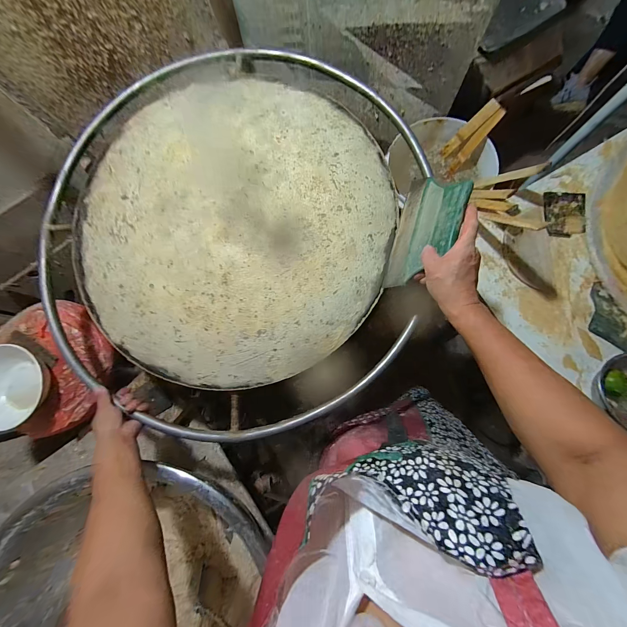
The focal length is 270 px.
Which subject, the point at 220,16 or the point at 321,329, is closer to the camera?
the point at 321,329

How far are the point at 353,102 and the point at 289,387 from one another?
94.8cm

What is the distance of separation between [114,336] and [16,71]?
60.9 centimetres

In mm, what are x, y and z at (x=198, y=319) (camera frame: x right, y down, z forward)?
(-216, 12, 508)

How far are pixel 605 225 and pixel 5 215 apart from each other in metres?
1.576

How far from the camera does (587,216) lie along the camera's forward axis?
2.164 ft

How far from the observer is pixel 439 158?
2.600ft

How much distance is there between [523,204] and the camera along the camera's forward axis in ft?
2.237

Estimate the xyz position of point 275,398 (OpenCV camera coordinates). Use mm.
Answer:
(-134, 300, 961)

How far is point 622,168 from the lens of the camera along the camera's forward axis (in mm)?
660

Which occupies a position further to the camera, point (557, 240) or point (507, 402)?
point (557, 240)

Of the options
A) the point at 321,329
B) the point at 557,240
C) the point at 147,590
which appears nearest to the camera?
the point at 147,590

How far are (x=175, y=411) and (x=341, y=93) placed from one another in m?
1.003

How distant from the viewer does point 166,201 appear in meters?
0.543

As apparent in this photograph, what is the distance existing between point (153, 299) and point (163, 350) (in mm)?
101

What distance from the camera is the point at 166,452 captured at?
67.9cm

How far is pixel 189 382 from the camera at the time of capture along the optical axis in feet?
1.613

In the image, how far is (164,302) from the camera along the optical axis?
51.6 cm

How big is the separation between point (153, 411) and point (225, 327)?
1.060 feet

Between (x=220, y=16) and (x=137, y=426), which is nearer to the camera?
(x=137, y=426)

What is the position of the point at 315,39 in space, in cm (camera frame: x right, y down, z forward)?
(0.4, -71.2, 70.6)

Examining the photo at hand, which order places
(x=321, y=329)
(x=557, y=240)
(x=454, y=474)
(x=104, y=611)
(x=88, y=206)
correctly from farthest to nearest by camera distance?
(x=557, y=240) → (x=88, y=206) → (x=321, y=329) → (x=104, y=611) → (x=454, y=474)

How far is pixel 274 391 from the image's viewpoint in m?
0.961
